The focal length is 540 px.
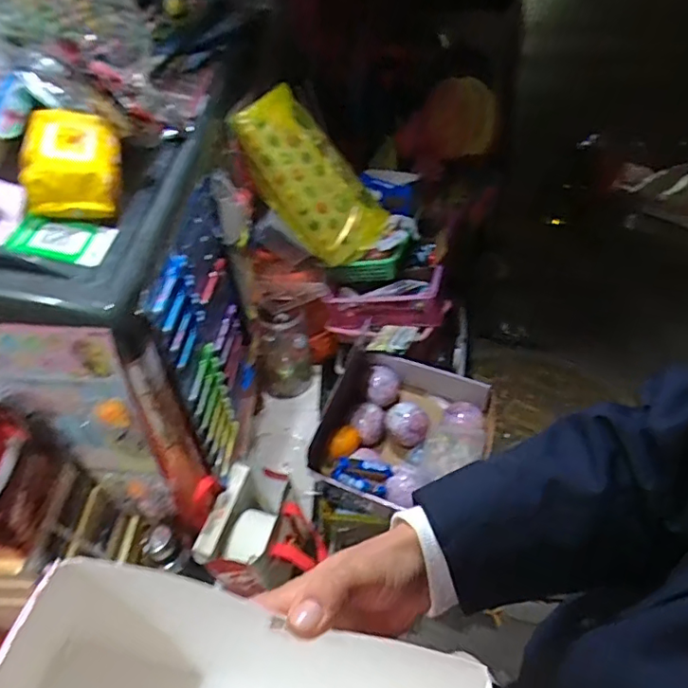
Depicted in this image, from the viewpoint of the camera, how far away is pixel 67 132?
30.35 inches

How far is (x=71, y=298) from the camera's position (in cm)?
67.3

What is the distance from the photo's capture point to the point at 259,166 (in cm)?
119.6

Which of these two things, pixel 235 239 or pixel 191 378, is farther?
pixel 235 239

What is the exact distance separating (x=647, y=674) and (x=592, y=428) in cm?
15.3

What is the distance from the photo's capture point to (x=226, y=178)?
3.690ft

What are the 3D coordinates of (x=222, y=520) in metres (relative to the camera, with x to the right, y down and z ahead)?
(-0.231, 0.335, 1.017)

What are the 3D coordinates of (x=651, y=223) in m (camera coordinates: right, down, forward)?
(1.207, -0.474, 2.109)

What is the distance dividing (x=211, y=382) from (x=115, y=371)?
10.65 inches

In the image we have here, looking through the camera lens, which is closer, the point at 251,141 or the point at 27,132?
the point at 27,132

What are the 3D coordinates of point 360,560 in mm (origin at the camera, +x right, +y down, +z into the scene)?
(9, 119, 295)

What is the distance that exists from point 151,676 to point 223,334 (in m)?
0.749

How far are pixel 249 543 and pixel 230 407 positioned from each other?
0.883 ft

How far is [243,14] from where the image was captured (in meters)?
1.423

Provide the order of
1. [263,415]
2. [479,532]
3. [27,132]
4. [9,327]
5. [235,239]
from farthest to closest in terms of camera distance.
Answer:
[263,415], [235,239], [27,132], [9,327], [479,532]

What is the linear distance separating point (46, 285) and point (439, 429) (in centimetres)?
78.0

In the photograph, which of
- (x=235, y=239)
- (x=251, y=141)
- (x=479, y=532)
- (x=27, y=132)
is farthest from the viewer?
(x=251, y=141)

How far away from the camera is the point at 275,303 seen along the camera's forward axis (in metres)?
1.292

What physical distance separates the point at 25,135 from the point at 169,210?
214 millimetres

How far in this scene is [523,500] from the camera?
1.091ft

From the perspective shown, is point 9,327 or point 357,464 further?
point 357,464

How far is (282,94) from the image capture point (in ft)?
3.982

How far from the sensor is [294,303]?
134.7 centimetres
